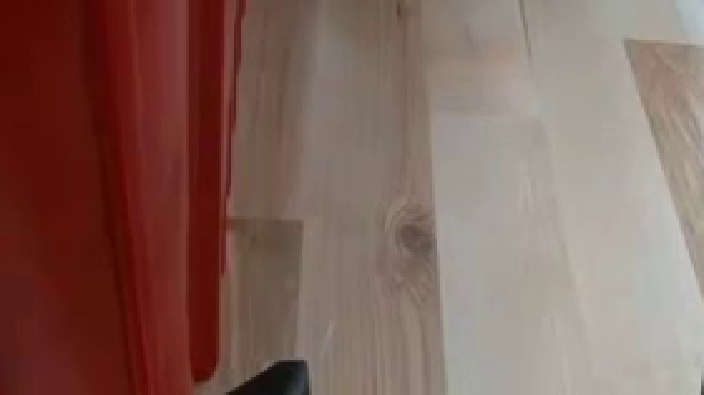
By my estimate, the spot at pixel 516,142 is 30.1 cm from the camera.
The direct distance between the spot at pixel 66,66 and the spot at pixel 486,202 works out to 19.1 cm.
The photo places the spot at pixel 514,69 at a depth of 33.0 cm.
